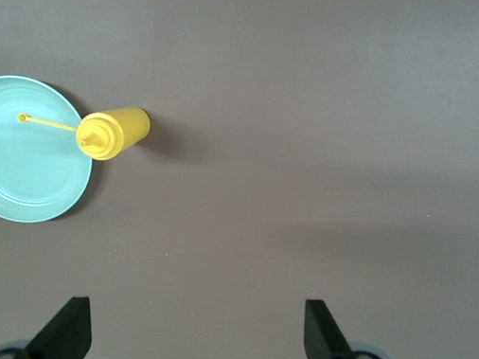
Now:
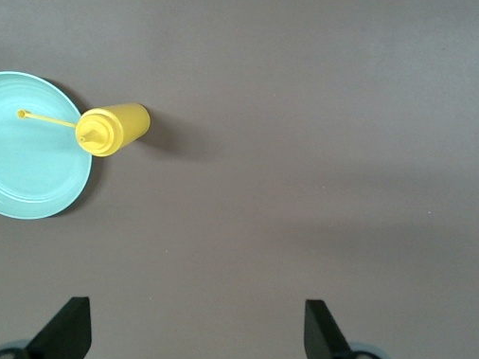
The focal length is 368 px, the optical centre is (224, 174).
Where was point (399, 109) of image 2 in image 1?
[397, 113]
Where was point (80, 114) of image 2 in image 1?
[81, 118]
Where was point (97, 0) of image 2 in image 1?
[98, 5]
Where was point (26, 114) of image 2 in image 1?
[26, 117]
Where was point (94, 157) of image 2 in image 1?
[94, 161]
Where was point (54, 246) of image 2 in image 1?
[54, 249]
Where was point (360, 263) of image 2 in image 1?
[359, 266]
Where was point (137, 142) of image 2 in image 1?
[137, 146]
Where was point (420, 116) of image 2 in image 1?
[419, 120]
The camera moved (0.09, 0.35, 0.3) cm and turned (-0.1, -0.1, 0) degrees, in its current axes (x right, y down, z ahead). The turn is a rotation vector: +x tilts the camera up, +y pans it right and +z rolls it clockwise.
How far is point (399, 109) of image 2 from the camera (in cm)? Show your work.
Same point in image 1: (397, 113)
Lens distortion: small
Corrected for the turn = (397, 113) rotated by (0.1, 0.1, 0) degrees = (398, 112)
Shift in y = 112 - 109 = 3 px, too small to triangulate
Depth by eye ≈ 48.4 cm
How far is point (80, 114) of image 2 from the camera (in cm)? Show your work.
Same point in image 1: (81, 118)
Lens distortion: small
Corrected for the turn = (81, 118) rotated by (0.1, 0.1, 0) degrees = (82, 117)
Shift in y = 117 - 114 = 3 px, too small to triangulate
Depth by eye ≈ 49.3 cm
